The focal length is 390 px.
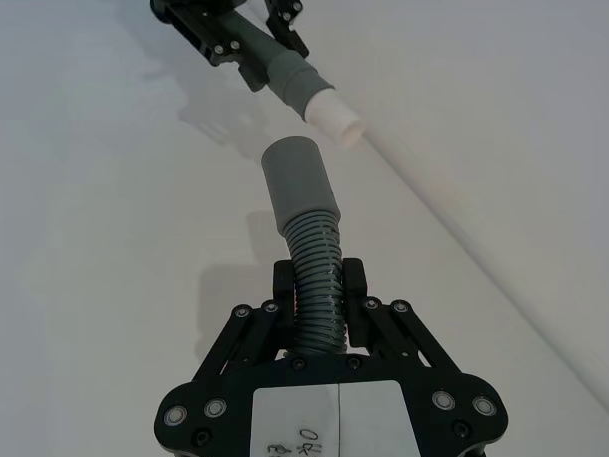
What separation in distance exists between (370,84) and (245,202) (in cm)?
22.4

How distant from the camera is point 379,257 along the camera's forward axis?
1.181ft

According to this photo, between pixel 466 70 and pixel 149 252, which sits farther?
pixel 466 70

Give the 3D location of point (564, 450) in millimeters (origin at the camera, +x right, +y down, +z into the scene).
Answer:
(199, 170, 296)

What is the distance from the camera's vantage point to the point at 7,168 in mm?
302

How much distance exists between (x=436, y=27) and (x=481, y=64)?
60mm

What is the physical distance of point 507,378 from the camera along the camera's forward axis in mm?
320

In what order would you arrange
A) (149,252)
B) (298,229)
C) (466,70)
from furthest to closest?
(466,70) > (149,252) > (298,229)

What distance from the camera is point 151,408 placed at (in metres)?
0.233

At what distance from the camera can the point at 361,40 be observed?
449 mm

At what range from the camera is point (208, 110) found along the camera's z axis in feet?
1.329

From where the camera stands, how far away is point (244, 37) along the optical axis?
0.721 ft

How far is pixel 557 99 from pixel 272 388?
33.5 centimetres

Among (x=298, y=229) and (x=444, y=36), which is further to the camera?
(x=444, y=36)

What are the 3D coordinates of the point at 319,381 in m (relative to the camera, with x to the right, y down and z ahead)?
(0.004, 0.043, 0.110)

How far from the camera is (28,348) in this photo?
0.765 ft

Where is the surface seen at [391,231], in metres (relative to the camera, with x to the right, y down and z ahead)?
(0.085, 0.003, 0.385)

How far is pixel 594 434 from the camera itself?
1.026ft

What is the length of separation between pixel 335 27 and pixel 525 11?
8.62 inches

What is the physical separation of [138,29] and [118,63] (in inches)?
2.77

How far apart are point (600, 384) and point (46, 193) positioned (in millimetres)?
488

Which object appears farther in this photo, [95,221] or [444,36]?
[444,36]

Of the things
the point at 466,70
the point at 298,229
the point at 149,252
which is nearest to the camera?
the point at 298,229
